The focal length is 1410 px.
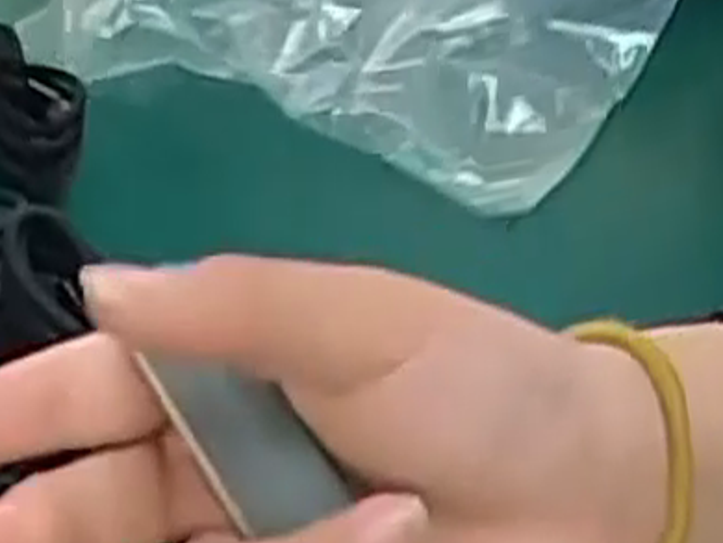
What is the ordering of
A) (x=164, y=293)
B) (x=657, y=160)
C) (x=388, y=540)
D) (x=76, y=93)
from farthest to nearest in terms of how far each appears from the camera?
(x=657, y=160) > (x=76, y=93) > (x=388, y=540) > (x=164, y=293)

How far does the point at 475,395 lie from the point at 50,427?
0.08m

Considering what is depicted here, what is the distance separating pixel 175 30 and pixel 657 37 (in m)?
0.20

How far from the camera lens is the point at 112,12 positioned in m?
0.55

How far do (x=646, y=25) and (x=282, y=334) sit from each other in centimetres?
40.4

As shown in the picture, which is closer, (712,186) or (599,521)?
(599,521)

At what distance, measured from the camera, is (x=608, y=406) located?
259mm

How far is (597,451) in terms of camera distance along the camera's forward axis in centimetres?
25.8

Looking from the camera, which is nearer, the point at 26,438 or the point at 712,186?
the point at 26,438

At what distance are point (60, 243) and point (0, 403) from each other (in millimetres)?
137

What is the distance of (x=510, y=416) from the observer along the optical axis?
0.25 metres

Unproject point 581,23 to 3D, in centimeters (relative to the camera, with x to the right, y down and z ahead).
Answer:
(9.2, -10.4, 58.7)

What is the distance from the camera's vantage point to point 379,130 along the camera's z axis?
0.52 m

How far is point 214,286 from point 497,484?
0.06 metres

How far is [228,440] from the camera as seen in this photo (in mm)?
251

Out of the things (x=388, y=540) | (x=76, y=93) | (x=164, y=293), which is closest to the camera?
(x=164, y=293)

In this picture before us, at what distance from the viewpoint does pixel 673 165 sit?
588mm

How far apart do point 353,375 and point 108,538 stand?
0.177ft

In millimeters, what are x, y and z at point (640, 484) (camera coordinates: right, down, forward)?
(52, 39, 264)

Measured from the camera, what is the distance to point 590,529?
0.26 m

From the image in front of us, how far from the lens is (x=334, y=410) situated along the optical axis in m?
0.24

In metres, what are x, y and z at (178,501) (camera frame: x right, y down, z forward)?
(-0.033, 0.042, 0.263)

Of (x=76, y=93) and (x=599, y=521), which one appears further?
(x=76, y=93)
